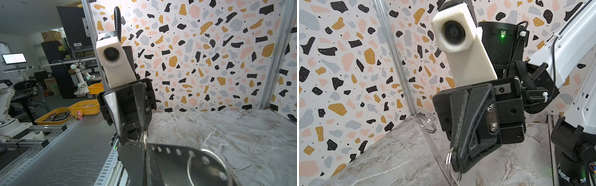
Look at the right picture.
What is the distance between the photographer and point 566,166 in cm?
34.9

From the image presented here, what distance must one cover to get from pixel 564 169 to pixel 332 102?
2.601 feet

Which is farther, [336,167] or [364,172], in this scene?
[336,167]

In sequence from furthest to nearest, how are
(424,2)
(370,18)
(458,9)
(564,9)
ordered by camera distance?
(370,18)
(424,2)
(564,9)
(458,9)

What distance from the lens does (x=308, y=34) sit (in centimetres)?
62.5

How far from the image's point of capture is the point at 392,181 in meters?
0.523

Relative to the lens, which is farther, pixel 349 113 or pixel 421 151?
pixel 349 113

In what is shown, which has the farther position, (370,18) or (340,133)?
(370,18)

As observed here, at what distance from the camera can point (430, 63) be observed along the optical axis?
0.845m

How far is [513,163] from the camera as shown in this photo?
46.2 cm

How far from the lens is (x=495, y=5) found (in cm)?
62.7

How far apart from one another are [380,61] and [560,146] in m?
0.805

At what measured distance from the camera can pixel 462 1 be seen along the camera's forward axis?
0.153 m

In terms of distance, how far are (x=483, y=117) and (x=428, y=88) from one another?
76.4 cm

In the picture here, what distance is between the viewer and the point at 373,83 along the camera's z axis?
813 mm

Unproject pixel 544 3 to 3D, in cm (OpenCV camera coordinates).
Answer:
(34.3, -29.2, 55.1)

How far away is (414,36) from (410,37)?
2.6 centimetres

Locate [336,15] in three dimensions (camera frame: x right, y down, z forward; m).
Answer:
(-0.397, -0.262, 0.696)

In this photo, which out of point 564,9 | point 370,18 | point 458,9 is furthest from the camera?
point 370,18

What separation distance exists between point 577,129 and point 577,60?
0.151 metres

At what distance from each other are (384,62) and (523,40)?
755 mm

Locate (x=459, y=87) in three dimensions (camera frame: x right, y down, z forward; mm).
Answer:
(15, -5, 185)

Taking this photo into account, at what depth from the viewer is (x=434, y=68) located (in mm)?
848
